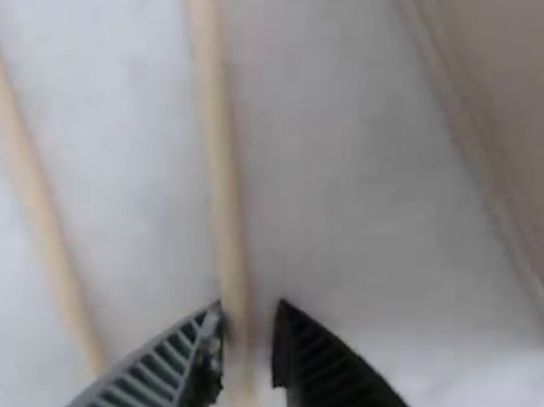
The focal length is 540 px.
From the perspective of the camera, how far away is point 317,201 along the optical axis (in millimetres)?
124

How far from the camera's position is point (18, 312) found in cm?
13.4

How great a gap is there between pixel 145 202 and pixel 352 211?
4.8 centimetres

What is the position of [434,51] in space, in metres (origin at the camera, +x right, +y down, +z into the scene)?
(0.033, -0.031, 0.113)

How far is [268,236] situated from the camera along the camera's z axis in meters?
0.13

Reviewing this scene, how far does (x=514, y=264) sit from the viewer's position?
12.6 centimetres

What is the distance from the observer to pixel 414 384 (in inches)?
5.34

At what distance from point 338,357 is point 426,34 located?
0.07 metres

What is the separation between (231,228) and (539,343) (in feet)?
0.26

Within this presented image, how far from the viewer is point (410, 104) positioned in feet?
0.39

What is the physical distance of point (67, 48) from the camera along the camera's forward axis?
0.384 feet

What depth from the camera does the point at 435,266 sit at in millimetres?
127

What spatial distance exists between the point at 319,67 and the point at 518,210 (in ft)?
0.17

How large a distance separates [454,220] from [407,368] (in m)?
0.04

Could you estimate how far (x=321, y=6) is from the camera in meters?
0.11

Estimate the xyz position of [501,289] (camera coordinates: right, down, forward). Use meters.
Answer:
(0.054, 0.020, 0.128)

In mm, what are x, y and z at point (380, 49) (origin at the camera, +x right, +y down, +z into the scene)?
(23, -32, 115)

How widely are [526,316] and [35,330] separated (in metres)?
0.12
